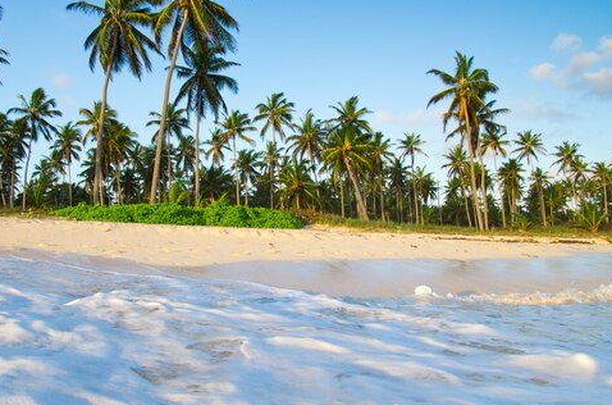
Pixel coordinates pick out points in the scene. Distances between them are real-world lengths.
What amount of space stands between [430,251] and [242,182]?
118ft

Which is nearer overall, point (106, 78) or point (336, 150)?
point (106, 78)

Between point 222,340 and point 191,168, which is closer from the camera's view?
point 222,340

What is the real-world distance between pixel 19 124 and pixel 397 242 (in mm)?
31155

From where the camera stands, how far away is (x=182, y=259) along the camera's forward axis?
6437 mm

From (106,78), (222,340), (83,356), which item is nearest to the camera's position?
(83,356)

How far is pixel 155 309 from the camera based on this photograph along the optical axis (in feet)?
9.28

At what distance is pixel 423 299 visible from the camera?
4.43m

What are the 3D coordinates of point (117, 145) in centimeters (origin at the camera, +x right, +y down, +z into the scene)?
(-1591, -480, 3332)

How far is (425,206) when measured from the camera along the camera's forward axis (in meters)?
64.7

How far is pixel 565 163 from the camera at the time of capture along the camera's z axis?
4878 centimetres

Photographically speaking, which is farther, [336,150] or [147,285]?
[336,150]

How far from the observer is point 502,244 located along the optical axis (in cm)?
1467

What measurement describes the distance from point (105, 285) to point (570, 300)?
4.71 m

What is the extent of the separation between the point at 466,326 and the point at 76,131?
41.1 metres

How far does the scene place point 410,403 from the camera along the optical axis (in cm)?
160

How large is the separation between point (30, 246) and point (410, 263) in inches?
256

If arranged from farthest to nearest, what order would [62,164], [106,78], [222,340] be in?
[62,164]
[106,78]
[222,340]

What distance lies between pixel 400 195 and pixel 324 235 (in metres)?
44.0

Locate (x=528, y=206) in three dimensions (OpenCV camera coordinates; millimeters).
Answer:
(33735, 511, 66497)

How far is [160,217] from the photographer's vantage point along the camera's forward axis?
13.3 m

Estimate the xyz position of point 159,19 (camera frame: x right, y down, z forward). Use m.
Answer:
(-6.50, -8.08, 17.37)

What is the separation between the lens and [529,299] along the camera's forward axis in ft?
15.6
